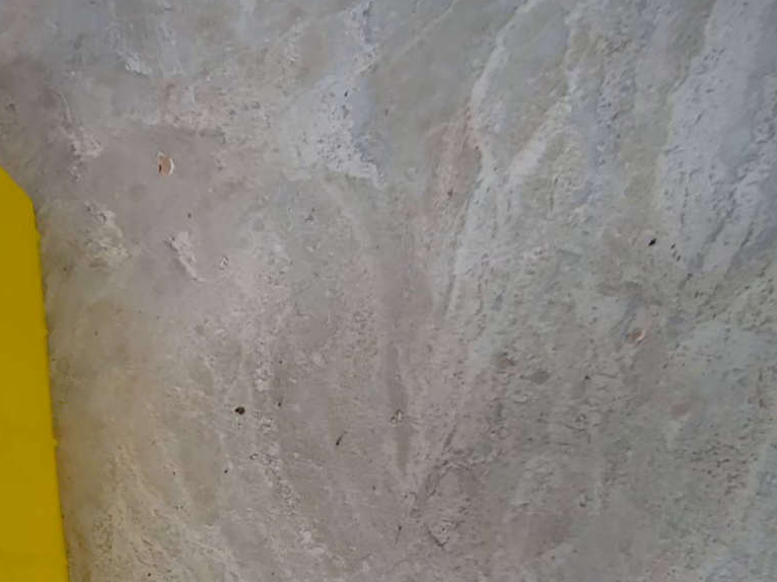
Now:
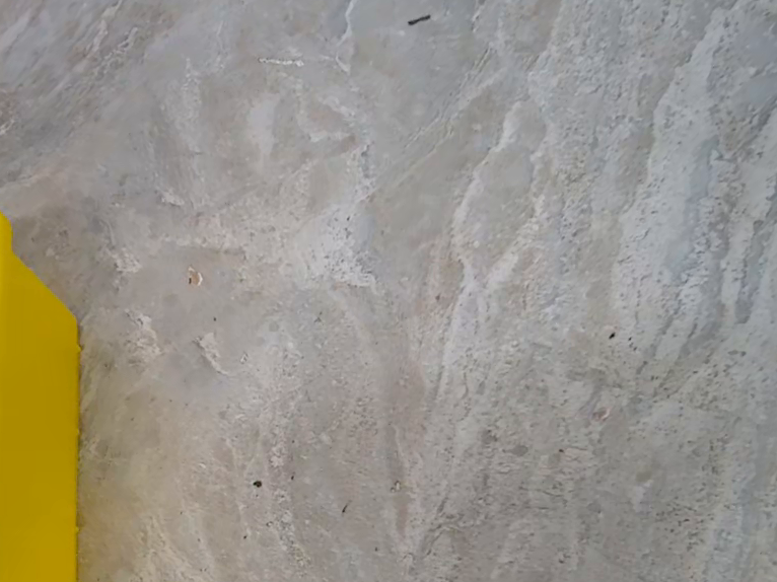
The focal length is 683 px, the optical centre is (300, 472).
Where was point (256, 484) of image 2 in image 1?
[238, 410]
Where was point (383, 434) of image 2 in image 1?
[384, 355]
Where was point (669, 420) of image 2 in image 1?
[714, 344]
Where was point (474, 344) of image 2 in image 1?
[490, 251]
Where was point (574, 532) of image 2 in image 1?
[598, 472]
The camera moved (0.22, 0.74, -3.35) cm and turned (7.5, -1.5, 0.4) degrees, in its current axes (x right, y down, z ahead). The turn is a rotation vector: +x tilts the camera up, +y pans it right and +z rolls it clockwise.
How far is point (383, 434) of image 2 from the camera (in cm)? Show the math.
Match in image 1: (384, 355)
Lens distortion: small, but non-square pixels can throw off triangulation
Estimated depth ~ 28.4 cm
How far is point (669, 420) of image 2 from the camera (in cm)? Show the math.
Match in image 1: (714, 344)
Lens distortion: small, but non-square pixels can throw off triangulation
Estimated depth ~ 25.5 cm
